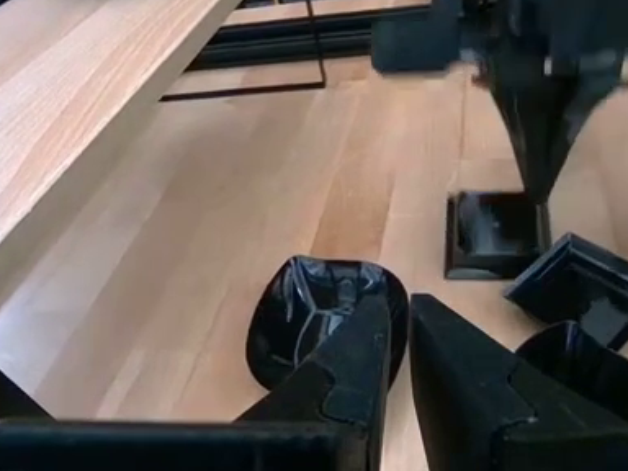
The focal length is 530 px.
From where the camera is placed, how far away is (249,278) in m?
0.35

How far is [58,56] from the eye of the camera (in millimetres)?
291

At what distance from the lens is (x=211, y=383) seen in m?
0.29

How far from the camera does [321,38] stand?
579 millimetres

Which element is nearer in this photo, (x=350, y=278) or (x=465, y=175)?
(x=350, y=278)

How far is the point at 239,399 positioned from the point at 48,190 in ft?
0.48

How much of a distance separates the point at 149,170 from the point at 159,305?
17.0 centimetres

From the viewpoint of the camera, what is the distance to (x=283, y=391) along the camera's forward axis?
67mm

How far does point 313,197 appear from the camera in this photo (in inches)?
15.65

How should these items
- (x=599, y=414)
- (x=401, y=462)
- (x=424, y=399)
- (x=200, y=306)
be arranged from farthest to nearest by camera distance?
(x=200, y=306)
(x=401, y=462)
(x=424, y=399)
(x=599, y=414)

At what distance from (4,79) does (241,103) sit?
0.28m

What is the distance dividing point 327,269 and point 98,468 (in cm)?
27.2

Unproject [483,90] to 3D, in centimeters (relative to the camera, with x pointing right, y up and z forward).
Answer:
(15.0, 12.8, 45.7)

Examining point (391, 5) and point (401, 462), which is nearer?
point (401, 462)

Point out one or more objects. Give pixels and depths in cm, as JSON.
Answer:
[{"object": "leaf-like plate", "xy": [311, 306], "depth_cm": 28.8}, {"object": "square plate", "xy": [493, 233], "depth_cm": 31.9}]

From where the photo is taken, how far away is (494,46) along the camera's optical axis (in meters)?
0.25

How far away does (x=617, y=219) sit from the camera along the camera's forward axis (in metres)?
0.31

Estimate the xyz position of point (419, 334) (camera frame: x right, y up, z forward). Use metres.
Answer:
(0.018, -0.016, 0.087)
